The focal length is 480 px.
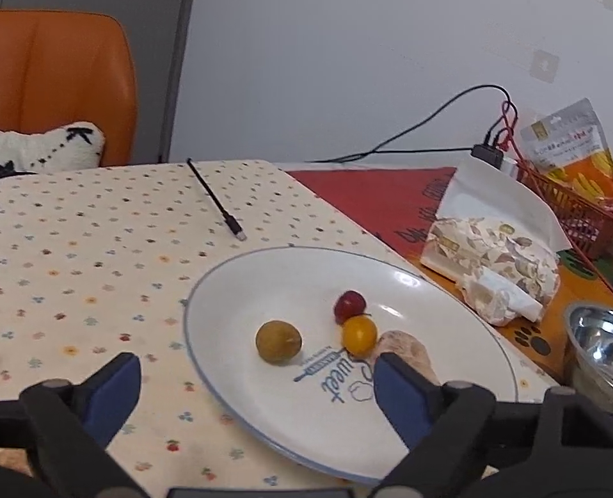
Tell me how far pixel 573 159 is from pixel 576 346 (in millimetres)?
512

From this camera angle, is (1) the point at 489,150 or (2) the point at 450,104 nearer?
(1) the point at 489,150

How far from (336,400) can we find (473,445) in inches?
7.92

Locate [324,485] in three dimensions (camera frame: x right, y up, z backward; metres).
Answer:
(0.011, -0.120, -0.221)

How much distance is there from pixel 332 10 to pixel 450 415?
48.12 inches

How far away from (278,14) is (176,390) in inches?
50.15

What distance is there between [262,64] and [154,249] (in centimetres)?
113.4

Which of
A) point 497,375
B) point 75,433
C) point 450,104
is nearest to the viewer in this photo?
point 75,433

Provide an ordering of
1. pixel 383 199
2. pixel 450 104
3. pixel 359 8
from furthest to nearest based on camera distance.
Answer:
1. pixel 359 8
2. pixel 450 104
3. pixel 383 199

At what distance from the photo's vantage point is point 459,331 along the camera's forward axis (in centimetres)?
32.4

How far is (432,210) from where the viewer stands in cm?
64.3

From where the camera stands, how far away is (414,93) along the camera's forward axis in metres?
0.998

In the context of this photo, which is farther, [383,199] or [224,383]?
[383,199]

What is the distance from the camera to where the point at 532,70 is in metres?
0.782

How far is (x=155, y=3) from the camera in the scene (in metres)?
1.526

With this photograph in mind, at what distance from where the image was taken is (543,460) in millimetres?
66

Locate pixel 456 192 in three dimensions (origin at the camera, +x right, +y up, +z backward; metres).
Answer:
(0.146, 0.054, -0.443)

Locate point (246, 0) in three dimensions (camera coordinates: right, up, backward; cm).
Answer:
(-17.7, 79.9, -137.3)

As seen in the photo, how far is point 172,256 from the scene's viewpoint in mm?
373

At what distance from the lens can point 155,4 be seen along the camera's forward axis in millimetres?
1528

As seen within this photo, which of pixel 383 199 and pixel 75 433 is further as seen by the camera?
pixel 383 199

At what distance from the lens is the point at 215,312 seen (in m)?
0.282

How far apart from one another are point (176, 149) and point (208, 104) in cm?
30.2
